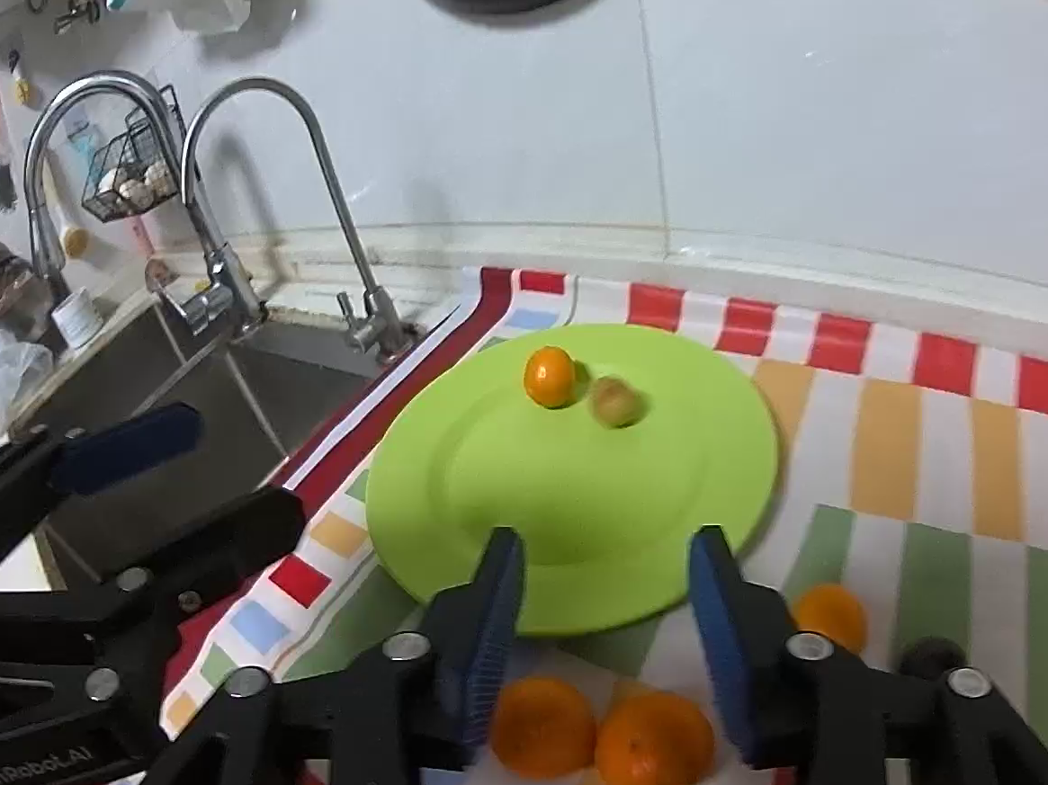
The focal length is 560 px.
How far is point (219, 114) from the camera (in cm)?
48.7
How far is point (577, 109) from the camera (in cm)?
34.5
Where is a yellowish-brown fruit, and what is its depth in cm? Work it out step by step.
Location: (614, 398)
Opposite edges: (590, 385), (639, 422)
Span in the image = √((639 - 590)² + (422 - 385)²) = 61 px
Physical span ≈ 3.6 cm
Distance from the camera = focal length · physical span / span in the image = 560 · 3.6 / 61 = 33.0 cm
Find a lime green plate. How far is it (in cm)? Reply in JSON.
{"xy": [581, 495], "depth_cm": 27.7}
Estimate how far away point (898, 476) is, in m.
0.260
